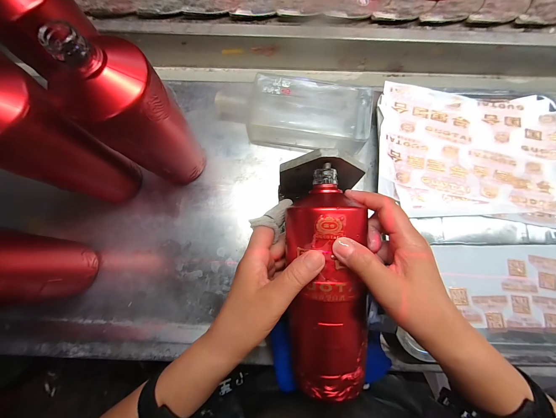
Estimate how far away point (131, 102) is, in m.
0.232
